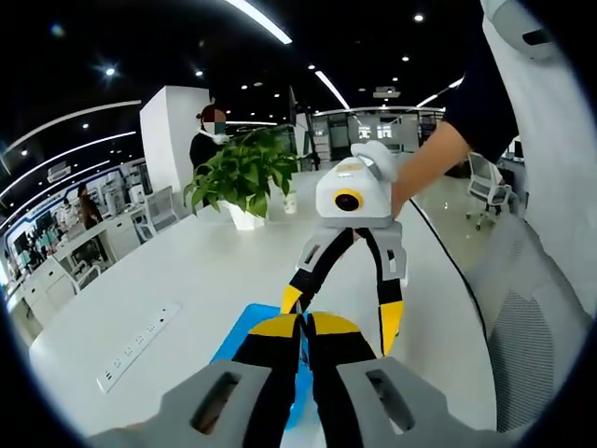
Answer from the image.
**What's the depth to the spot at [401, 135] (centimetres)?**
Looks like 481.9 centimetres.

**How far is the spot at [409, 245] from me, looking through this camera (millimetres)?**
Approximately 444 millimetres.

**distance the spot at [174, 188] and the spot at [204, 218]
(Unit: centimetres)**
Roughly 235.6 centimetres.

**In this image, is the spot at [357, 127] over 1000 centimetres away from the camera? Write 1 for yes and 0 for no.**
0

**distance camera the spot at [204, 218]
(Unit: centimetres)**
Somewhere near 93.5 centimetres.

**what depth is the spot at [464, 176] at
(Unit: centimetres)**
Roughly 364.3 centimetres.

